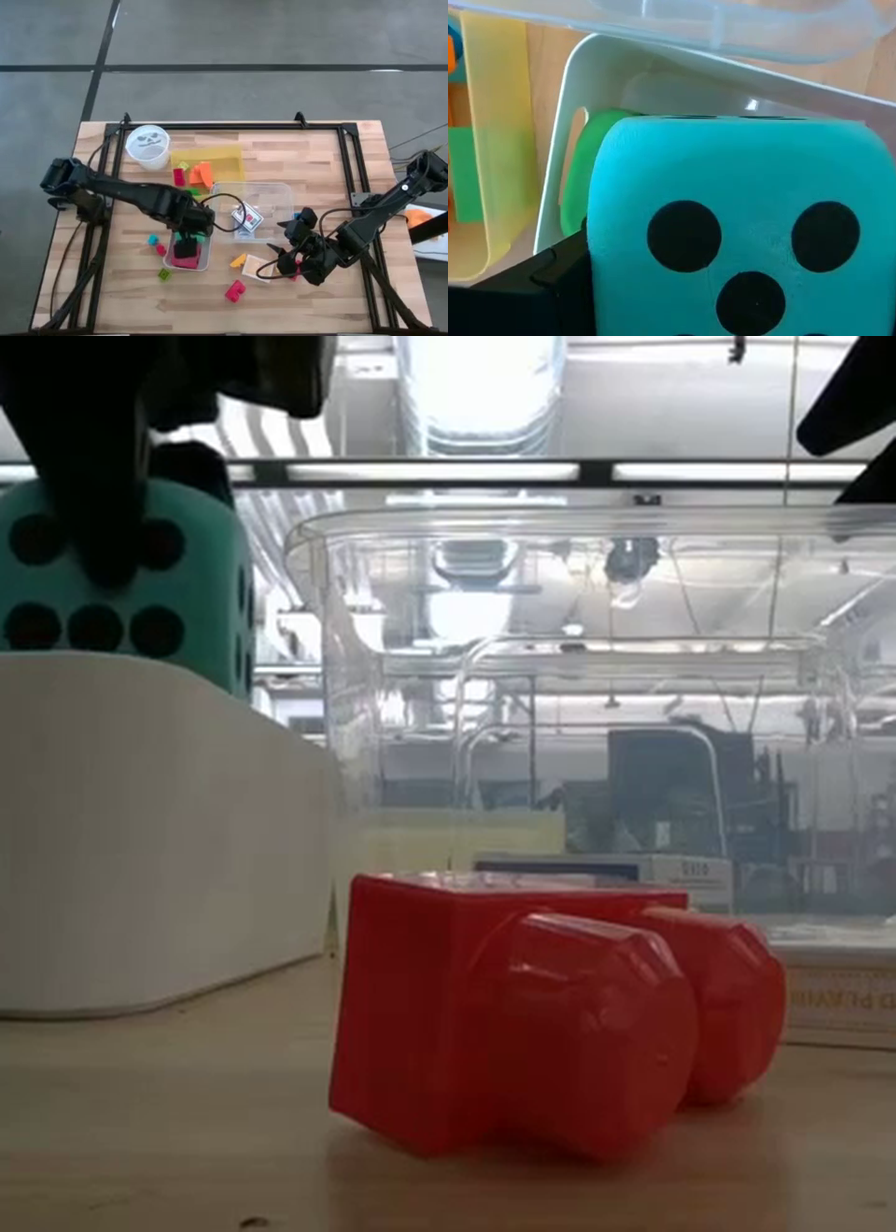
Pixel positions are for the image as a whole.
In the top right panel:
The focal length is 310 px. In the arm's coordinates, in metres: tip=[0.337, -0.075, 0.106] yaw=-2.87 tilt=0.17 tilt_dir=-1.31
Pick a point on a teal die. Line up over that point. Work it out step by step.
Teal die: at (743, 230)
Going straight down, the gripper lands at: (733, 219)
Offset right in the image ≈ -0.002 m
Offset up in the image ≈ 0.012 m (measured parallel to the ground, though from here the point appears below the landing spot)
Image right, in the arm's axes = (cos(yaw), sin(yaw)) = (cos(-2.87), sin(-2.87)) = (-0.963, -0.268)
Image up, in the arm's axes = (-sin(yaw), cos(yaw)) = (0.268, -0.963)
Move = offset right * image right + offset up * image up = -0.002 * (-0.963, -0.268) + 0.012 * (0.268, -0.963) = (0.005, -0.011) m
Goal = tip + move = (0.337, -0.075) + (0.005, -0.011) = (0.342, -0.086) m
Distance to move = sqrt(0.005^2 + (-0.011)^2) = 0.012 m
Lined up before moving (within 0.02 m)? 0.012 < 0.02, so yes
